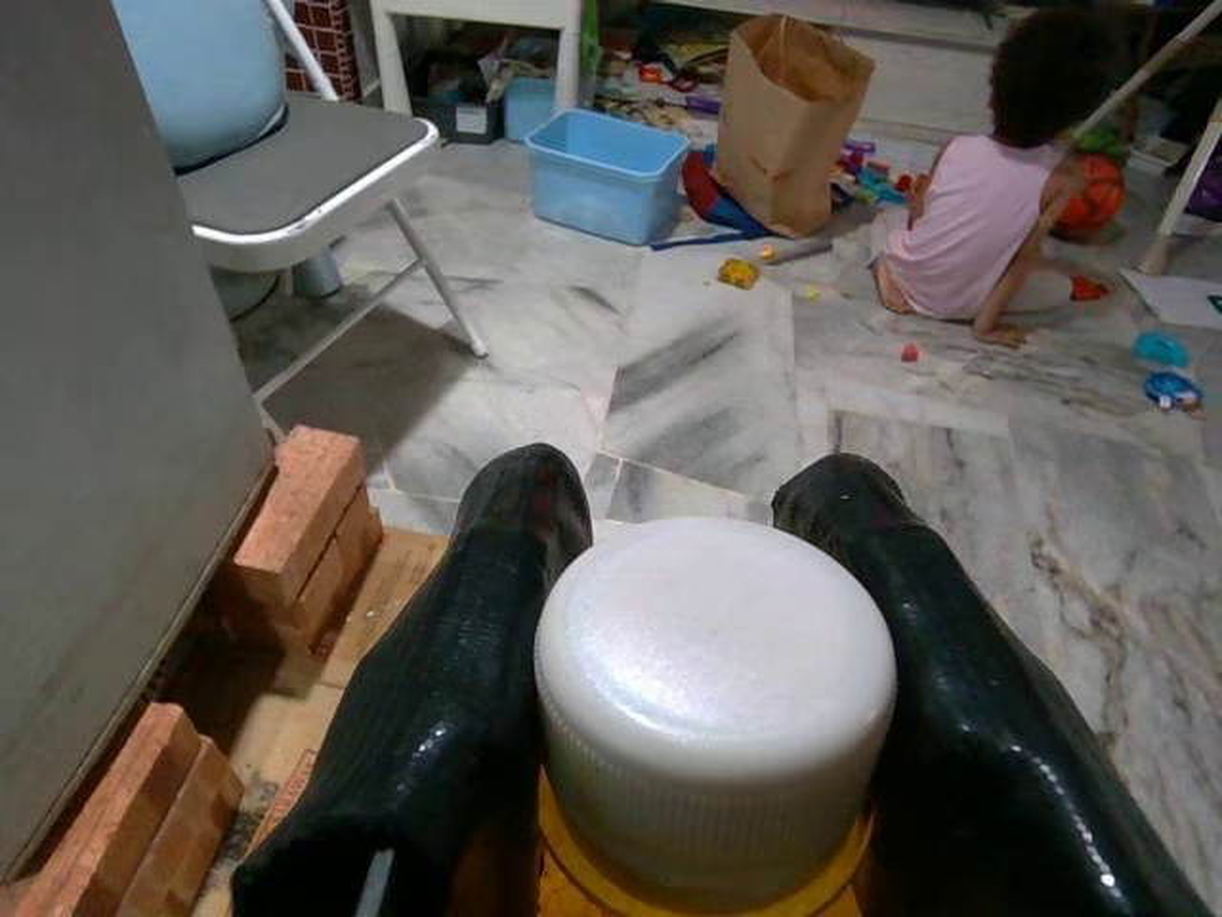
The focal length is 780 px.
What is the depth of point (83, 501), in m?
0.579
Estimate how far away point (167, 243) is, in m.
0.641
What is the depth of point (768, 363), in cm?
138.8
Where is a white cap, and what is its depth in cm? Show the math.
Position in the image: (716, 698)
Endpoints: (541, 712), (892, 712)
Span in the image = 892 − 541 = 351 px
Real span ≈ 2.7 cm
Distance = focal length × real span ÷ span in the image = 780 × 2.7 ÷ 351 = 6.0 cm
